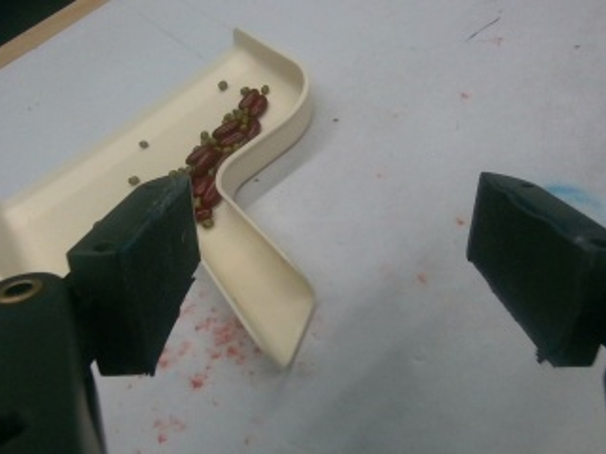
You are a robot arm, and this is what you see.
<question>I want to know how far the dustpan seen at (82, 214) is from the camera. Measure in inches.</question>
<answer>About 8.5 inches.</answer>
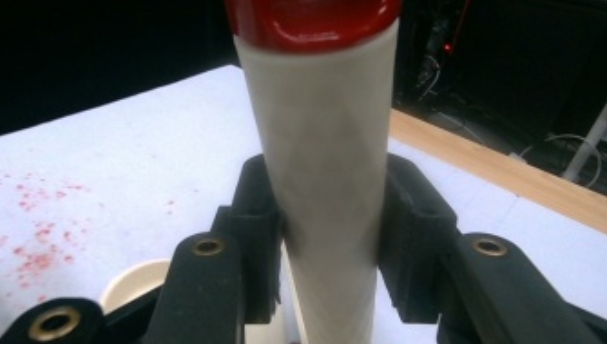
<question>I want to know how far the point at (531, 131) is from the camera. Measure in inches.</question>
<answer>About 61.9 inches.</answer>
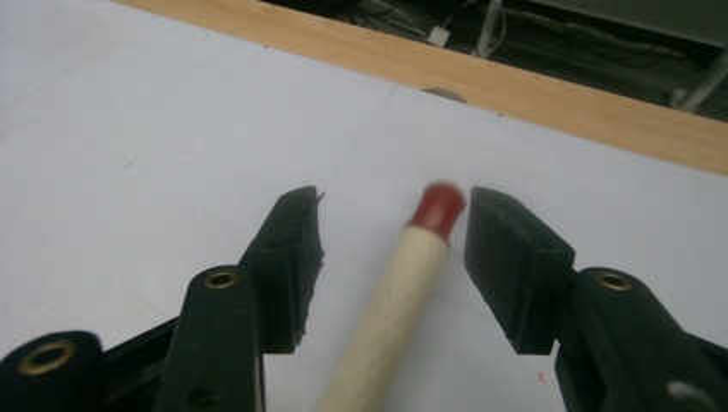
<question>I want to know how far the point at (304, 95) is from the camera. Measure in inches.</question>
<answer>About 10.9 inches.</answer>
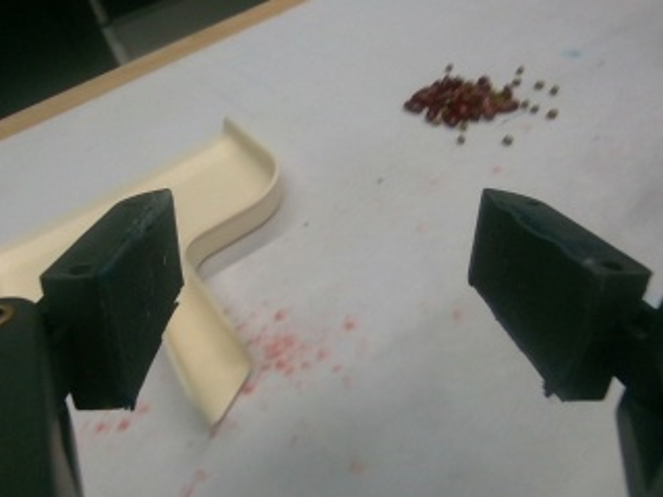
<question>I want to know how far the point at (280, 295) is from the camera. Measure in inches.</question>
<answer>About 8.3 inches.</answer>
